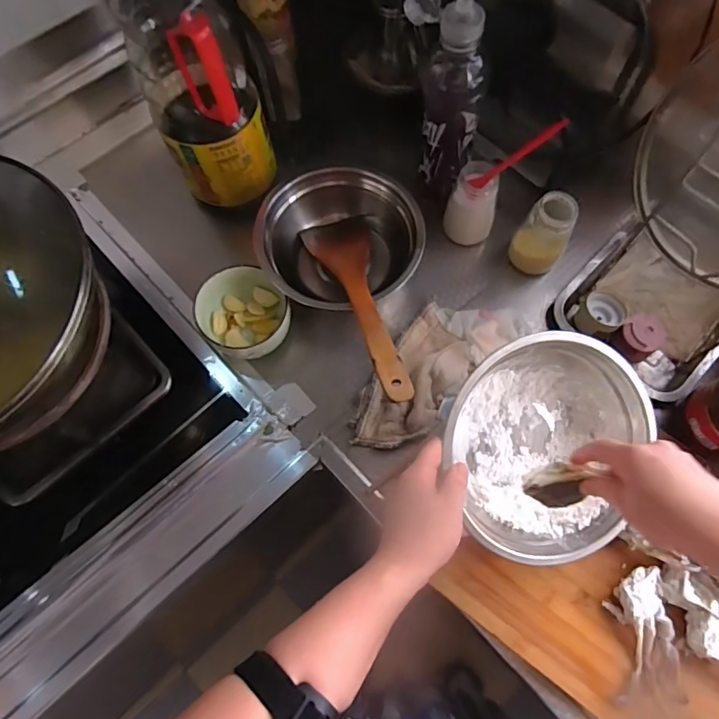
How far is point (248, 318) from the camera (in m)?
0.533
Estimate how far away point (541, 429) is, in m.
0.440
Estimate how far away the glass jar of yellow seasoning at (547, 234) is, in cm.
58.6
